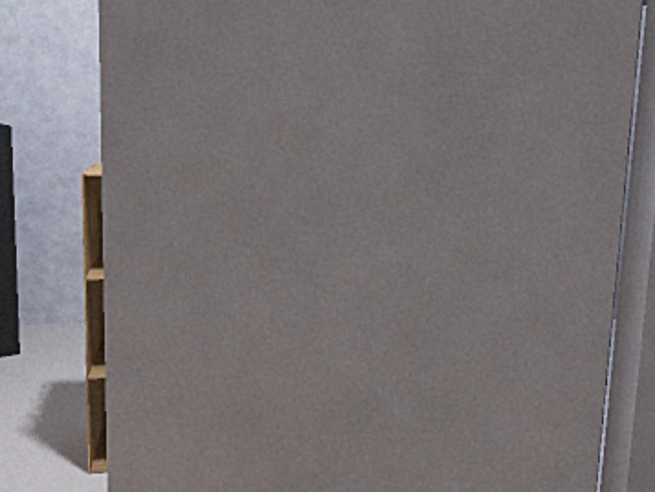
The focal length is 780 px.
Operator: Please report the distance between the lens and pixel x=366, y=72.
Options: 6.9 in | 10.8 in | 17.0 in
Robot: 10.8 in
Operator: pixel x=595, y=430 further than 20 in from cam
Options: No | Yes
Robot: No
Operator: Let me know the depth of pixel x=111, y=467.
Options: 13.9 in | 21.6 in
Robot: 13.9 in
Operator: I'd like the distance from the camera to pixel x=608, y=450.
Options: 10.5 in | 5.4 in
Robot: 10.5 in
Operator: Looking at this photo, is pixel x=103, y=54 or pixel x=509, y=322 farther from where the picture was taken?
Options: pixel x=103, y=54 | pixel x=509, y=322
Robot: pixel x=103, y=54
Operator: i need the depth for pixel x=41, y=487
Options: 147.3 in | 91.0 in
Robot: 91.0 in
